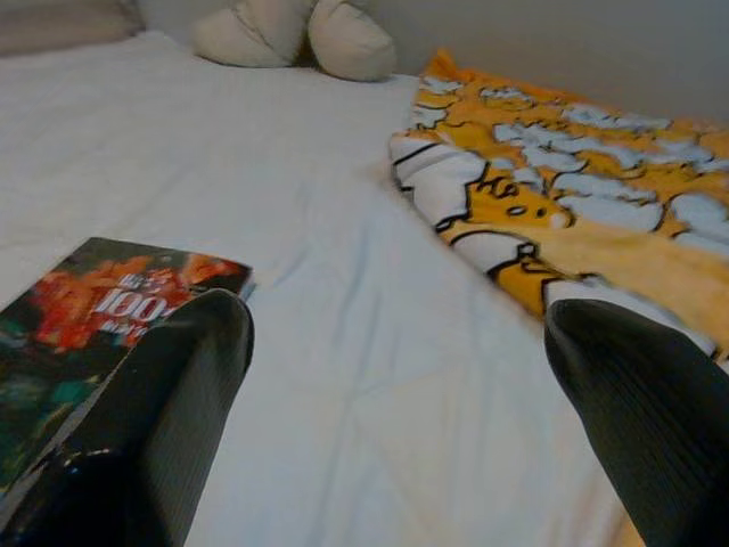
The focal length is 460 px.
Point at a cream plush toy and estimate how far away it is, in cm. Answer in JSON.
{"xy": [259, 33], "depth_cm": 99.6}
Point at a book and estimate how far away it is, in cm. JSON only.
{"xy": [70, 329], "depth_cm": 29.0}
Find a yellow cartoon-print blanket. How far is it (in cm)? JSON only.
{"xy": [608, 238], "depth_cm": 43.4}
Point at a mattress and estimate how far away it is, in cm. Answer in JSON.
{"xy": [401, 416], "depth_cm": 27.2}
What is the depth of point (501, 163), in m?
0.63
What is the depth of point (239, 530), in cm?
21.5
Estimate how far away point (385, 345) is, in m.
0.32
